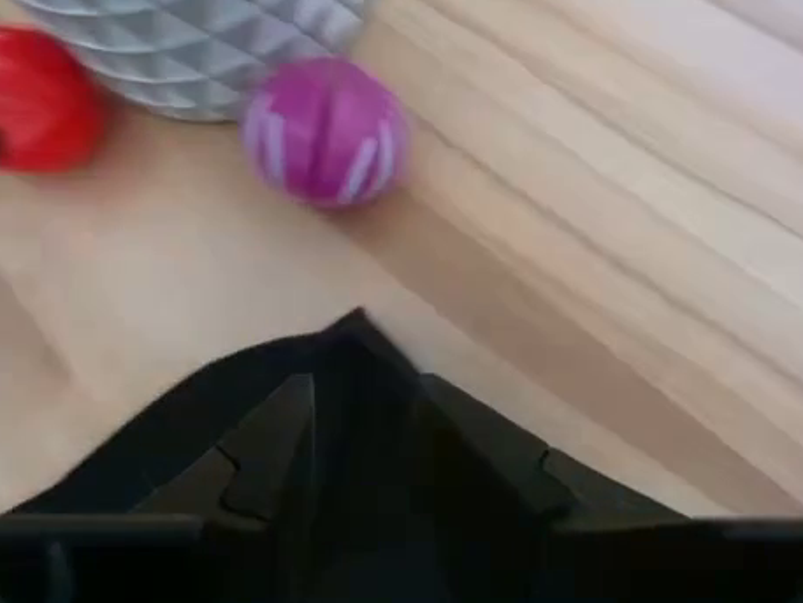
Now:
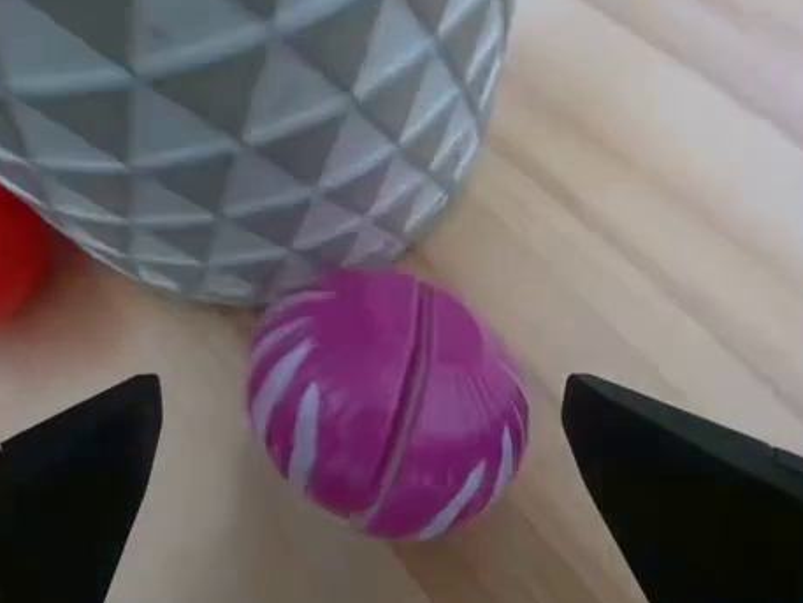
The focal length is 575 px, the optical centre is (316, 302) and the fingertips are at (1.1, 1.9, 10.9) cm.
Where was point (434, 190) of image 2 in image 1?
[342, 9]
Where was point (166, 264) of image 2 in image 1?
[183, 82]
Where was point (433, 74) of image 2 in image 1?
out of view
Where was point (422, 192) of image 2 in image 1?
[333, 10]
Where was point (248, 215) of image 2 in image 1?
[225, 30]
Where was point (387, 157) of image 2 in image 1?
out of view
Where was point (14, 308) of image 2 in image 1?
[90, 152]
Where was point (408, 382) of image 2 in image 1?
[328, 104]
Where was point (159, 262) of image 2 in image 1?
[178, 82]
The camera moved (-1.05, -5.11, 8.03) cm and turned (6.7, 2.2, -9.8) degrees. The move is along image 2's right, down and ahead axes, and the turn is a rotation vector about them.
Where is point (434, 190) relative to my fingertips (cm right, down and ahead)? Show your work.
Same point in image 1: (342, 9)
Lens distortion: small
Corrected for the turn = (342, 9) rotated by (-6.7, -2.2, 9.8) degrees = (361, 96)
Disparity in y = 96 - 190 = -94 px
Pixels from centre = 96 - 302 = -206 px
Depth = (focal length * move down - pixels from centre * move ahead) / disparity = (575 * (-5.11) - (-206) * 8.03) / (-94) = (-2938.25 - (-1654.18)) / (-94) = -1284.07 / (-94) = 13.7 cm
Right of the camera = (x - centre x) * depth / focal length = (434 - 316) * 13.7 / 575 = 2.8 cm
Down from the camera = (y - centre y) * depth / focal length = (190 - 302) * 13.7 / 575 = -2.7 cm
Offset = (right, down, depth) - fingertips = (2.8, -2.7, 13.7) - (1.1, 1.9, 10.9) = (1.7, -4.6, 2.8) cm
Between the fingers? no
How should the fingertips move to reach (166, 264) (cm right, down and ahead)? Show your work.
Same point in image 1: (183, 82)
Lens distortion: small
Corrected for the turn = (183, 82) rotated by (-6.7, -2.2, 9.8) degrees = (198, 134)
Disparity in y = 134 - 264 = -130 px
Pixels from centre = 134 - 302 = -168 px
Depth = (focal length * move down - pixels from centre * move ahead) / disparity = (575 * (-5.11) - (-168) * 8.03) / (-130) = (-2938.25 - (-1349.04)) / (-130) = -1589.21 / (-130) = 12.2 cm
Right of the camera = (x - centre x) * depth / focal length = (166 - 316) * 12.2 / 575 = -3.2 cm
Down from the camera = (y - centre y) * depth / focal length = (264 - 302) * 12.2 / 575 = -0.8 cm
Offset = (right, down, depth) - fingertips = (-3.2, -0.8, 12.2) - (1.1, 1.9, 10.9) = (-4.3, -2.7, 1.3) cm
Between the fingers? no
